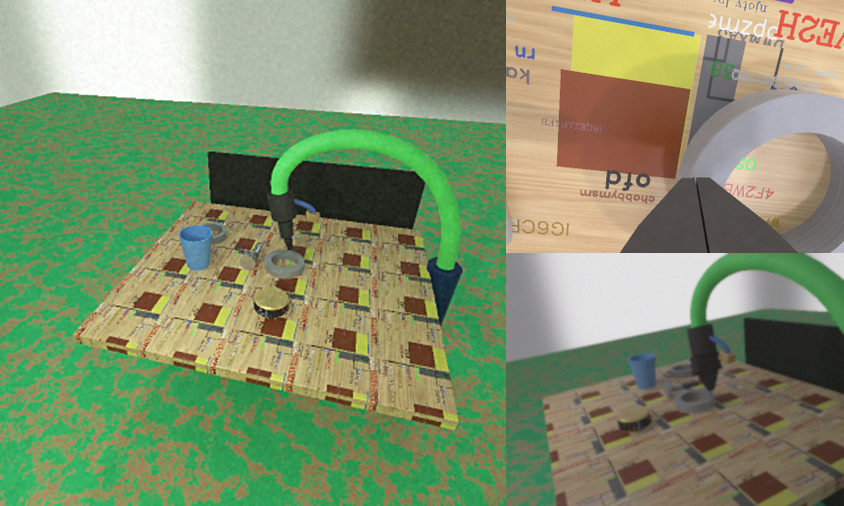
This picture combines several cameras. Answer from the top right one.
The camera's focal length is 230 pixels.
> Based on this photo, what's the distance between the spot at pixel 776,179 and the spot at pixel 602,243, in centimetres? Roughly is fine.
Around 11 cm.
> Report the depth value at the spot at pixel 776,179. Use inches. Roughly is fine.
Approximately 5 in.
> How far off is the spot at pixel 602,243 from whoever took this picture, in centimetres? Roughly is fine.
Approximately 14 cm.
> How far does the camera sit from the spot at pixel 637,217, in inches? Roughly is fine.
I'd say 5 in.
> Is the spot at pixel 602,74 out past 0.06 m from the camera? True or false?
true
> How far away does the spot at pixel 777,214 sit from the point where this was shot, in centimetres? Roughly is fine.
Roughly 14 cm.
